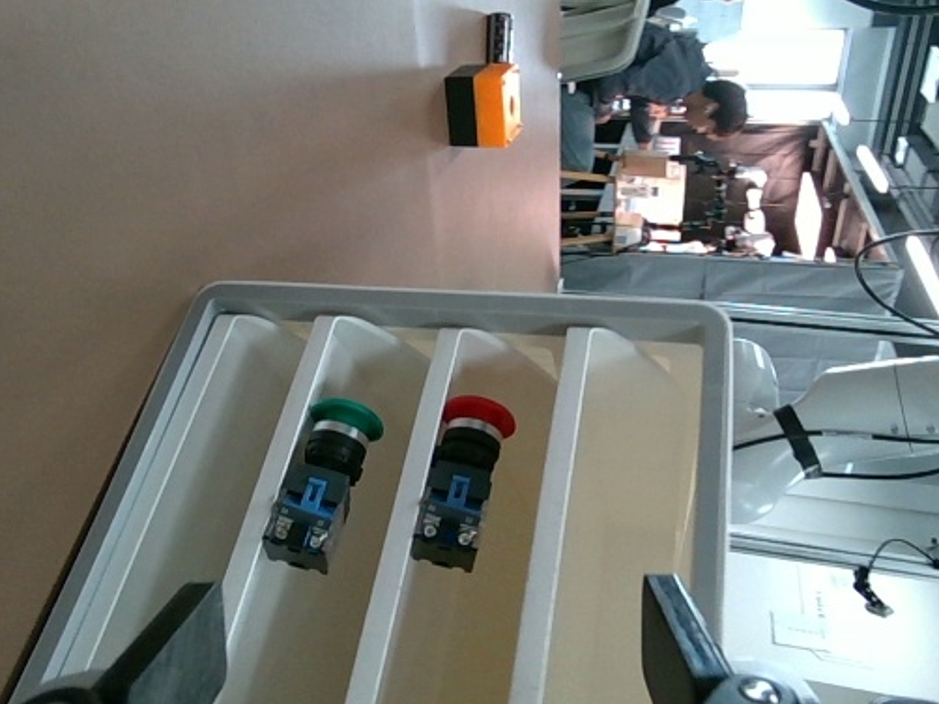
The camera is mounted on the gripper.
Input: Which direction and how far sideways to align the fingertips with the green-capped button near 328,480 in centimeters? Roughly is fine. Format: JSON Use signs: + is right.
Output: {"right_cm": -6}
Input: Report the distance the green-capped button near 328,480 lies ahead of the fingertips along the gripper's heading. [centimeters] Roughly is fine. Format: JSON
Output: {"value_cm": 17}
